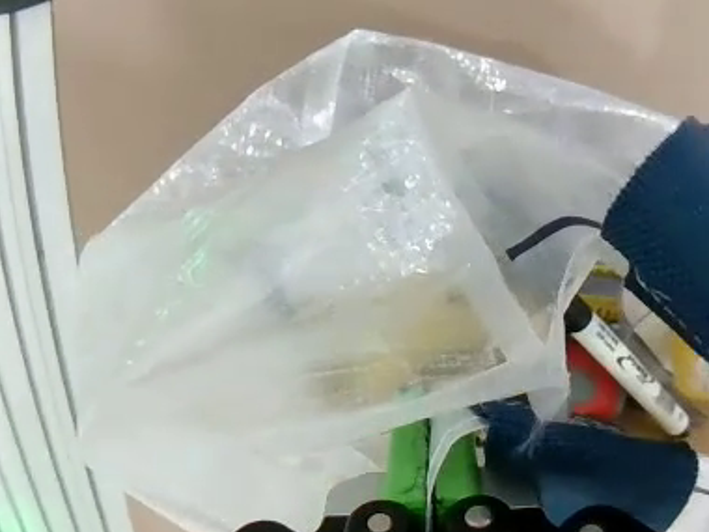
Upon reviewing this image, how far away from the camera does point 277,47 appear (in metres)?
0.264

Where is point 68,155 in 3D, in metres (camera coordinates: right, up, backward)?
(-0.127, 0.049, -0.280)

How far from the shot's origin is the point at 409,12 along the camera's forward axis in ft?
0.852

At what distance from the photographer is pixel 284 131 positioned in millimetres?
276

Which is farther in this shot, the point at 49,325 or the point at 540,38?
the point at 49,325

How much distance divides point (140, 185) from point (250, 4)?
0.092 metres

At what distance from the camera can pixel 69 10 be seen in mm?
252

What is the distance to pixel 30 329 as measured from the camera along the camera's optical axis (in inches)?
19.43

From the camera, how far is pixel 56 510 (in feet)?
1.982

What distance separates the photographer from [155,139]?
277 mm

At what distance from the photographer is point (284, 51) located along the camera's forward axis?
0.265 meters

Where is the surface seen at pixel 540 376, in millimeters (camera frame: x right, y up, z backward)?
(40, -23, -140)

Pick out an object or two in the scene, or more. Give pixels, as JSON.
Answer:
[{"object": "white tube", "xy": [631, 359]}, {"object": "red pack", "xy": [590, 379]}]

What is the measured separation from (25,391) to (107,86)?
36.1 centimetres

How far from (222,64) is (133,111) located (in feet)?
0.142

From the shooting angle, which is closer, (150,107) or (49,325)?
(150,107)

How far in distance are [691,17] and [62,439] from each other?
1.860ft
